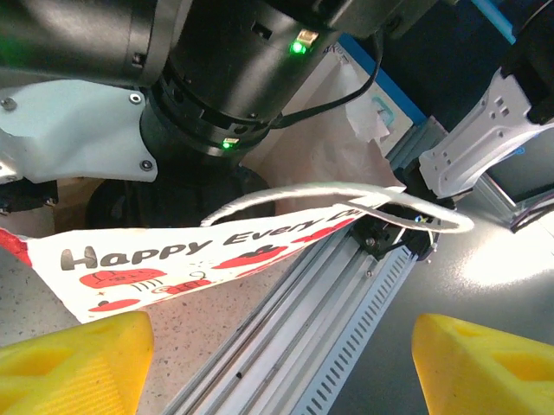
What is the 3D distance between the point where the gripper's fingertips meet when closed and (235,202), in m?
0.084

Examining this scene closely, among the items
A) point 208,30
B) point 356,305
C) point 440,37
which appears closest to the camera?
point 208,30

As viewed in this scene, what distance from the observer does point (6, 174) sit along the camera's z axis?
13.8cm

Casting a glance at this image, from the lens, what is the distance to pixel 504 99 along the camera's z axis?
291 mm

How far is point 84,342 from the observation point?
0.072 m

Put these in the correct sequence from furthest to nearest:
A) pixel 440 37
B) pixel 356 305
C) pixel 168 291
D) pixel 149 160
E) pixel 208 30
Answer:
pixel 440 37
pixel 356 305
pixel 168 291
pixel 149 160
pixel 208 30

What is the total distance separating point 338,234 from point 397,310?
0.488 ft

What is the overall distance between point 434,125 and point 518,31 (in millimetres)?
512

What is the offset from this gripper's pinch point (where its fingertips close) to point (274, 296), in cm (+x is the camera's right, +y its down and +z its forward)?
(-0.4, 8.3, 34.6)

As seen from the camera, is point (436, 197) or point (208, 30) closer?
point (208, 30)

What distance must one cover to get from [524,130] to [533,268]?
57.2cm

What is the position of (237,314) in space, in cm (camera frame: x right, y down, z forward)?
(-4.8, 13.1, 41.1)

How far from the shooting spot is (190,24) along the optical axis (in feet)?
0.372

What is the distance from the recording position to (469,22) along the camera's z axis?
2.030 ft

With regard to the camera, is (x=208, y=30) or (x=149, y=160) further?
(x=149, y=160)

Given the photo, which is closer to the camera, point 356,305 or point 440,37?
point 356,305

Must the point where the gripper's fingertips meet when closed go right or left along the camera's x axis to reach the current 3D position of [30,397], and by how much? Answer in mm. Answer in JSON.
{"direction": "left", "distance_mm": 41}

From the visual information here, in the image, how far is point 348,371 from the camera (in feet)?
1.454

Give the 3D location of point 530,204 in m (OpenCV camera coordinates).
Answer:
(0.546, -0.005, 0.719)

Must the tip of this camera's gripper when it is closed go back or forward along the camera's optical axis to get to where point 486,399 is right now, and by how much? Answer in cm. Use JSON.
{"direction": "back", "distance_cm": 3.1}

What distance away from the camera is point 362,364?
0.456 meters

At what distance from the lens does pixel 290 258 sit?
0.472m

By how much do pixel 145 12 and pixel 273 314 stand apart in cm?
39.3

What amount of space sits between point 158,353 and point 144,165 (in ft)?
0.883

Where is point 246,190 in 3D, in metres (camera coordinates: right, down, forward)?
(-0.018, -0.010, 0.200)

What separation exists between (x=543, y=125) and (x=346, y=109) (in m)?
0.164

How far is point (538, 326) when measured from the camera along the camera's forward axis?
64.6 centimetres
